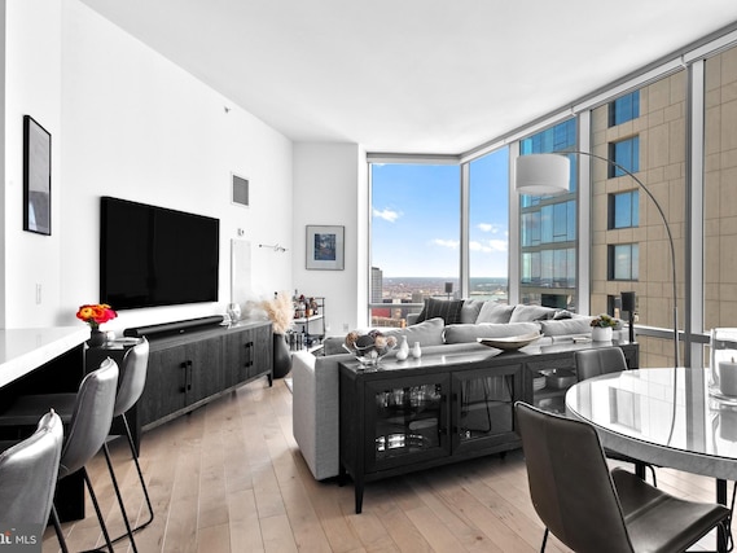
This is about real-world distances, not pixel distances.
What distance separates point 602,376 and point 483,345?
1078 mm

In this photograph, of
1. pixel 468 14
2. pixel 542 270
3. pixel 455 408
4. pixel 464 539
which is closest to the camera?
pixel 464 539

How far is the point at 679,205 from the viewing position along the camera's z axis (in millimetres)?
4077

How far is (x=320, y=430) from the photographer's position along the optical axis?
110 inches

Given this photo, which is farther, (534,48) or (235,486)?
(534,48)

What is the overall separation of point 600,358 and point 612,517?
1.30 m

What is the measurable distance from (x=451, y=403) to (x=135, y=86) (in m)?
3.53

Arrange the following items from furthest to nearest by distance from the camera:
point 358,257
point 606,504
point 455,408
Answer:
point 358,257
point 455,408
point 606,504

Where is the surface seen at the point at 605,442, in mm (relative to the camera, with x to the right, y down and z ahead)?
(692, 484, 1409)

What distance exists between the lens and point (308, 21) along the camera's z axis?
3.65 m

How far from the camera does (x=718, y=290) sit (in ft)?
12.3

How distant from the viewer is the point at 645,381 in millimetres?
2042

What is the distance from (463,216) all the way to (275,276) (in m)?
3.10

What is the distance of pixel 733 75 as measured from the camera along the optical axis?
3650 millimetres

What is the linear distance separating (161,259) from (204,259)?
2.19 ft

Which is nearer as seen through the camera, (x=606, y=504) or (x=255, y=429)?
(x=606, y=504)

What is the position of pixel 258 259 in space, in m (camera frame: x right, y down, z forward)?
(-1.40, -0.21, 6.11)

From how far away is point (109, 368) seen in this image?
1.51 m

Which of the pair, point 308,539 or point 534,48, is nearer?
point 308,539

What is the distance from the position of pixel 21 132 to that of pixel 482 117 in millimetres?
4844

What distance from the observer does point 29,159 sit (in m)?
2.35

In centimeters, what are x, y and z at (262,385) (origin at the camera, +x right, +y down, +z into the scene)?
(-118, 121, 534)

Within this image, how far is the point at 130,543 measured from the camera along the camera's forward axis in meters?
2.19
